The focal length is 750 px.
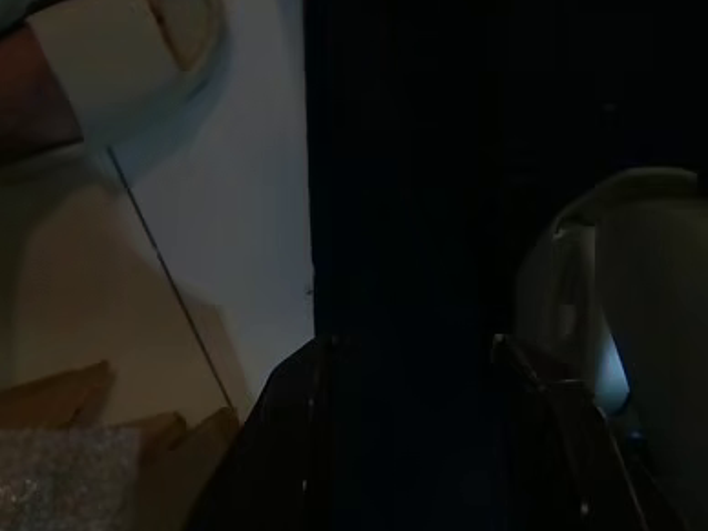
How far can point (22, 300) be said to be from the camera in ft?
2.222

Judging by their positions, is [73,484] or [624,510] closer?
[624,510]

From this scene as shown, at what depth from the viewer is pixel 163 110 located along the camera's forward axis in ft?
2.010

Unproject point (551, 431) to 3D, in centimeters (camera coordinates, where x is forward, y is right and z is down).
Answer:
(8.3, 2.2, 1.9)

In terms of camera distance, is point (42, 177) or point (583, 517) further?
point (42, 177)

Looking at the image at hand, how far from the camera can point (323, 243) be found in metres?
0.640

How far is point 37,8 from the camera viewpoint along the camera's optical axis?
0.588 meters

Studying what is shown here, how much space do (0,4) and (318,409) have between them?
1.917 feet

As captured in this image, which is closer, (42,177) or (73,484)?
(73,484)

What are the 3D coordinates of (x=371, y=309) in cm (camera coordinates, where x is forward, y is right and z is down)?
(64.3, 1.5, 3.7)

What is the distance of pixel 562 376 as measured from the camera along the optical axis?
9.0cm

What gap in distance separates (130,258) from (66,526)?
30.6cm

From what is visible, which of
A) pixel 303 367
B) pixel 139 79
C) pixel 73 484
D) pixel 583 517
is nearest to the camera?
pixel 583 517

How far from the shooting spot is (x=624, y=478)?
75 mm

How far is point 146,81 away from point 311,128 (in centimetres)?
13.6

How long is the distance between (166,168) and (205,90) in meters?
0.075

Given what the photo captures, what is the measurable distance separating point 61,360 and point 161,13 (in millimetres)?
322

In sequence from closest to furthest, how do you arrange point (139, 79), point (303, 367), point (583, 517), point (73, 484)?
1. point (583, 517)
2. point (303, 367)
3. point (73, 484)
4. point (139, 79)

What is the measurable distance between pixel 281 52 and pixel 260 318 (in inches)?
9.03

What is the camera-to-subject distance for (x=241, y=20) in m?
0.619

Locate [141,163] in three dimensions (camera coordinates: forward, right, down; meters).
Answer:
(0.645, -0.183, -0.088)

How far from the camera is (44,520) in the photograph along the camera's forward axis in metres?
0.394

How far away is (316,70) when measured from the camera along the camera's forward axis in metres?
0.619
